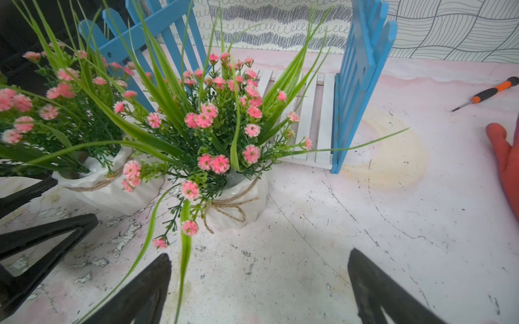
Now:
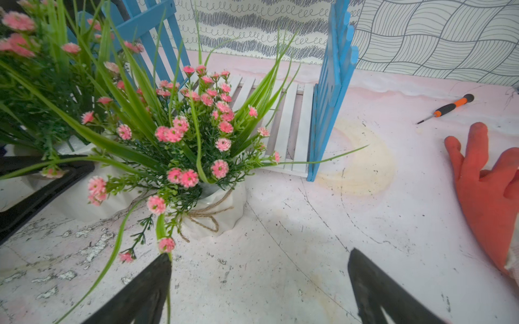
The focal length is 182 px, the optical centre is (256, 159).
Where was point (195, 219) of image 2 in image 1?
[221, 209]
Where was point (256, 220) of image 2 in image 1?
[279, 213]
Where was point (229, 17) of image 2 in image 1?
[245, 10]
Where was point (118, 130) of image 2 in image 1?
[148, 118]
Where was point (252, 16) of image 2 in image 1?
[268, 7]
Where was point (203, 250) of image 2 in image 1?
[227, 242]
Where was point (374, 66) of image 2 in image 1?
[399, 52]
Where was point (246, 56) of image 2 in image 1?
[262, 49]
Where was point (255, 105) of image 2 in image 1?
[282, 90]
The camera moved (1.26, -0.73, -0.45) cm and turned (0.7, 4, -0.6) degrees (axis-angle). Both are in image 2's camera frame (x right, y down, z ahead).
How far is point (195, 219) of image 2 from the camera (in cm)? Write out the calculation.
Match in image 1: (221, 209)
Lens distortion: small
Corrected for the turn = (221, 209) rotated by (-0.7, -4, 0.6) degrees = (207, 212)
Shift in x = 207 - 195 = 12 px
Pixels from centre = 207 - 256 = -49 px
Depth = (focal length * move right - pixels from centre * move ahead) / shift = (182 * 1.26 - (-49) * (-0.45)) / 12 = (229.32 - 22.05) / 12 = 207.27 / 12 = 17.3 cm
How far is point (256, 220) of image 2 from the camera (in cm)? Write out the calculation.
Match in image 1: (279, 213)
Lens distortion: small
Corrected for the turn = (279, 213) rotated by (-0.7, -4, 0.6) degrees = (266, 215)
Shift in x = 266 - 256 = 10 px
Pixels from centre = 266 - 256 = 10 px
Depth = (focal length * move right - pixels from centre * move ahead) / shift = (182 * 1.26 - 10 * (-0.45)) / 10 = (229.32 - (-4.5)) / 10 = 233.82 / 10 = 23.4 cm
